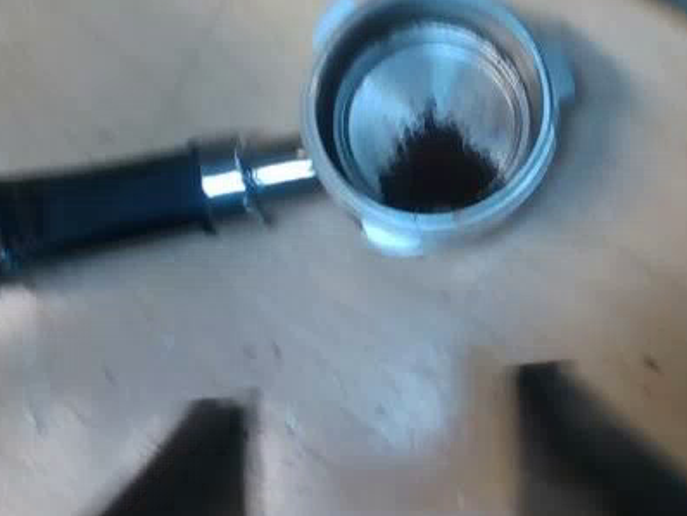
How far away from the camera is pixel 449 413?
0.899 ft

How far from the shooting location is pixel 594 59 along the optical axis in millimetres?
272

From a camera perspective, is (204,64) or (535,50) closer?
(535,50)

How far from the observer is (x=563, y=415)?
115mm

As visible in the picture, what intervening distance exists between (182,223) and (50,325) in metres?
0.052

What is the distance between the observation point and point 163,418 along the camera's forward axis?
28.8 cm

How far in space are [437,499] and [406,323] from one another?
0.150 feet

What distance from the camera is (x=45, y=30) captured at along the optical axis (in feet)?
0.985

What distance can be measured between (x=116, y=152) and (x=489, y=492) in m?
0.136

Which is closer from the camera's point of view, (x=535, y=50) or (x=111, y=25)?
(x=535, y=50)

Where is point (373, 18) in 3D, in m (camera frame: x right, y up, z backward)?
(0.007, 0.058, -0.254)

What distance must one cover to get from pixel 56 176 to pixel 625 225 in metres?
0.147

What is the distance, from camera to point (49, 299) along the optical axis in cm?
29.6

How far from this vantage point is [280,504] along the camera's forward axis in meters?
0.280

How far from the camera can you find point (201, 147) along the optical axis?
10.81 inches

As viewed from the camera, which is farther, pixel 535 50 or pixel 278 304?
pixel 278 304

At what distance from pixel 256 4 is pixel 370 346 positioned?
0.325 feet

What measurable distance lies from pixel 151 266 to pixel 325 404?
0.061 m

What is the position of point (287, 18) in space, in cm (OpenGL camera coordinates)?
(-1.5, 6.6, -28.8)

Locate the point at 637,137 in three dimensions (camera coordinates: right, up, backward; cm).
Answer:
(7.5, 3.1, -26.9)

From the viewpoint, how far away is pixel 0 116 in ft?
0.988
